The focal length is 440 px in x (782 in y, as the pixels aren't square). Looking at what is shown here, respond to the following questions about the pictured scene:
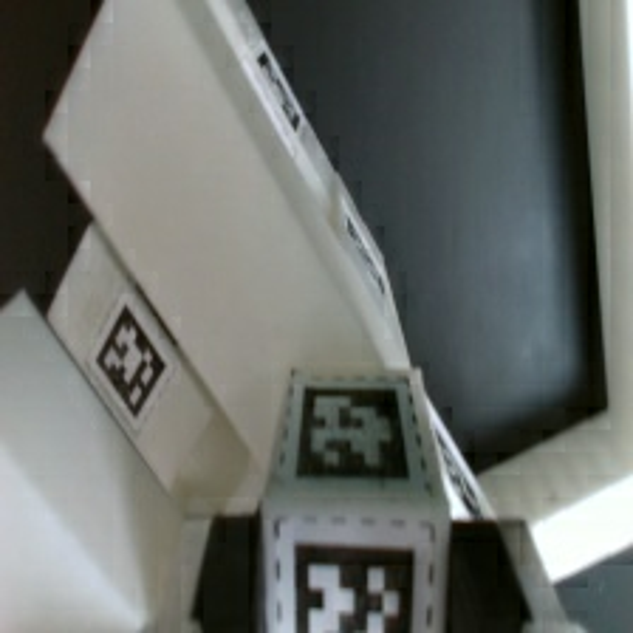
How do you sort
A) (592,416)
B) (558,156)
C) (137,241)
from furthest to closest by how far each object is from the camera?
(592,416) → (558,156) → (137,241)

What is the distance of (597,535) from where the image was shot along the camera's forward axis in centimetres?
19.0

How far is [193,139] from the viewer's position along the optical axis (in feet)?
0.33

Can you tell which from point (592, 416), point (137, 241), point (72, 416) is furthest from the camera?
point (592, 416)

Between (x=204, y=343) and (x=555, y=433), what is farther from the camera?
(x=555, y=433)

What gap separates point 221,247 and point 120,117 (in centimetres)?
2.7

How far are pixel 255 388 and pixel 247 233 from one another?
0.072ft

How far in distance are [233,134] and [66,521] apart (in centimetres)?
7.2

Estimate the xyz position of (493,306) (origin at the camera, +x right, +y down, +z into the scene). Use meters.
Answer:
(0.078, -0.001, 0.203)

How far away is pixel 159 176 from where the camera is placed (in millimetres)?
101

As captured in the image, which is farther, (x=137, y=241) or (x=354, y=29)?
(x=354, y=29)

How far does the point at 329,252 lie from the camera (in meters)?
0.11

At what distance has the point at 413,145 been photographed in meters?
0.19

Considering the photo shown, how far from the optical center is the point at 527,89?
0.19m

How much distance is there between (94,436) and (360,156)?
11.7 cm

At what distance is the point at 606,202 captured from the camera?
0.18 m

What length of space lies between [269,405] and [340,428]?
0.106ft

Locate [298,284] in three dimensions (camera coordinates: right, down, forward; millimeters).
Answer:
(-5, -4, 105)

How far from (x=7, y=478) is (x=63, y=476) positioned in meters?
0.01

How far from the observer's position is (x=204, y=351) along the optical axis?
0.11m

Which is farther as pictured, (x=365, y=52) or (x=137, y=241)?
(x=365, y=52)

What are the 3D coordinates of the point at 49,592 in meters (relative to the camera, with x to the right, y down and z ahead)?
(-0.070, 0.041, 0.115)

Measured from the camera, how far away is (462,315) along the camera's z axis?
0.20 metres
